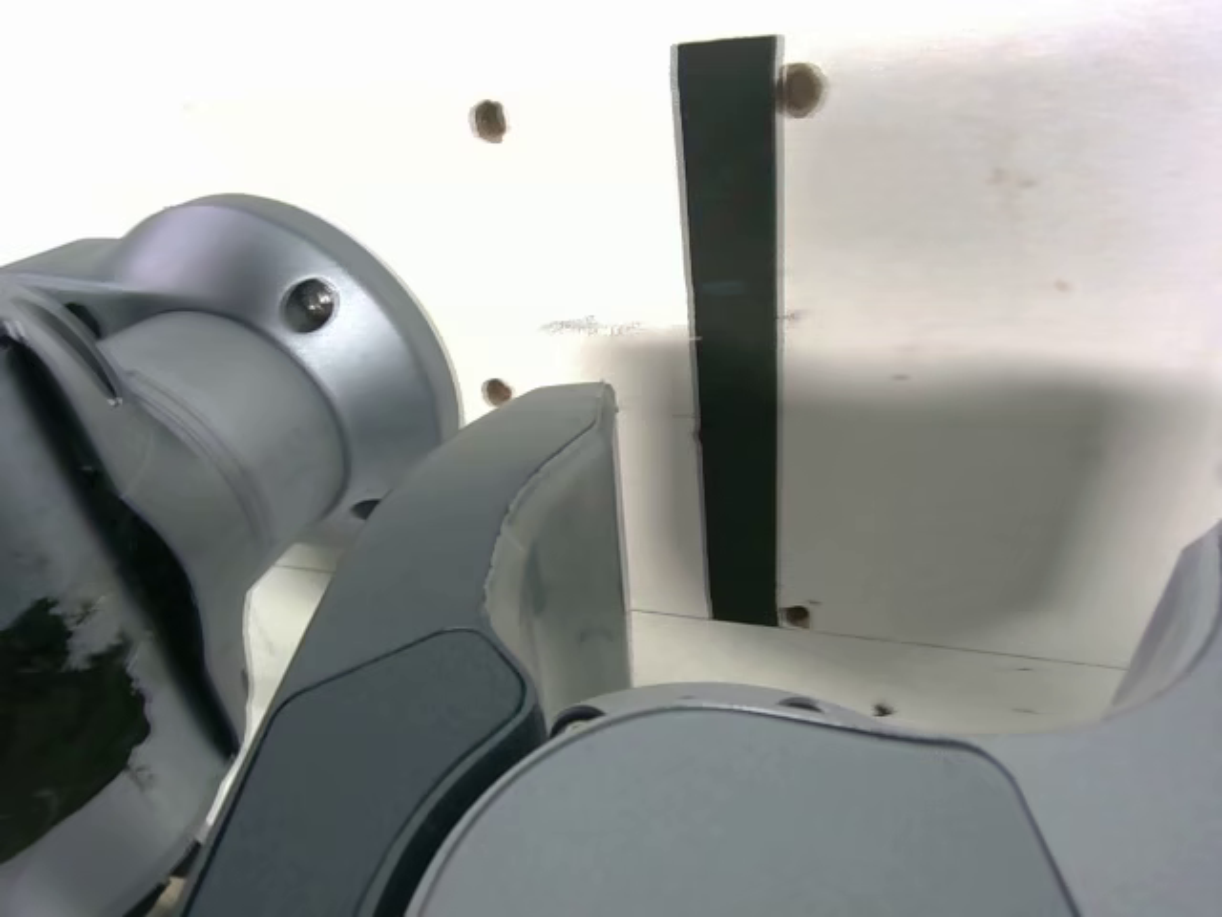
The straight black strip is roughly 2cm across.
